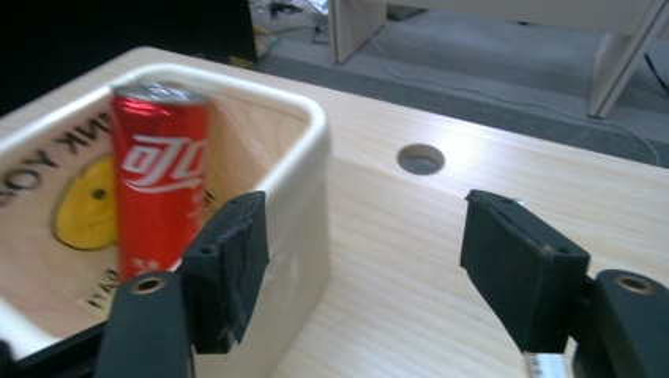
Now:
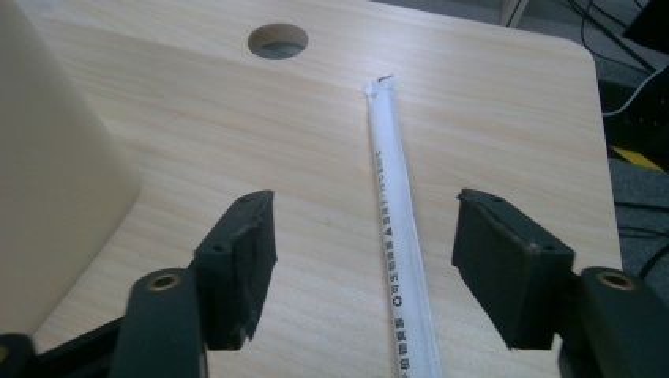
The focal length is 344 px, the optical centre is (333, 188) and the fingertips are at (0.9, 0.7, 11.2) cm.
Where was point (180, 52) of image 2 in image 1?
[347, 164]
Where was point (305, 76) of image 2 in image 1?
[445, 191]
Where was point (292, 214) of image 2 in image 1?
[447, 307]
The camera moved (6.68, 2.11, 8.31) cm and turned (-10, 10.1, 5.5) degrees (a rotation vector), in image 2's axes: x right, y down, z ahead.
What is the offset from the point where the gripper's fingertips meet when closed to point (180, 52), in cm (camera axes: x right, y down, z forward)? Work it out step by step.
Match in image 1: (347, 164)
Lens distortion: small
Without the rotation = (347, 164) rotated by (10, -10.1, -5.5) degrees = (280, 103)
Disparity in x = 280 - 180 = 100 px
Pixels from centre = 280 - 333 = -53 px
Depth = (focal length * move right - pixels from centre * move ahead) / disparity = (344 * 6.68 - (-53) * 8.31) / 100 = (2297.92 - (-440.43)) / 100 = 2738.35 / 100 = 27.4 cm
Right of the camera ~ -12.3 cm
Down from the camera ~ -11.0 cm
From the fingertips = (right, down, depth) - fingertips = (-12.3, -11.0, 27.4) - (0.9, 0.7, 11.2) = (-13.2, -11.7, 16.2) cm
Between the fingers? no
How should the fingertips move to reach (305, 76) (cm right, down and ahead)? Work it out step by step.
Match in image 1: (445, 191)
Lens distortion: small
Without the rotation = (445, 191) rotated by (10, -10.1, -5.5) degrees = (379, 124)
Disparity in x = 379 - 305 = 74 px
Pixels from centre = 379 - 333 = 46 px
Depth = (focal length * move right - pixels from centre * move ahead) / disparity = (344 * 6.68 - 46 * 8.31) / 74 = (2297.92 - 382.26) / 74 = 1915.66 / 74 = 25.9 cm
Right of the camera = (x - centre x) * depth / focal length = (305 - 333) * 25.9 / 344 = -2.1 cm
Down from the camera = (y - centre y) * depth / focal length = (76 - 188) * 25.9 / 344 = -8.4 cm
From the fingertips = (right, down, depth) - fingertips = (-2.1, -8.4, 25.9) - (0.9, 0.7, 11.2) = (-3.0, -9.1, 14.7) cm
Between the fingers? no
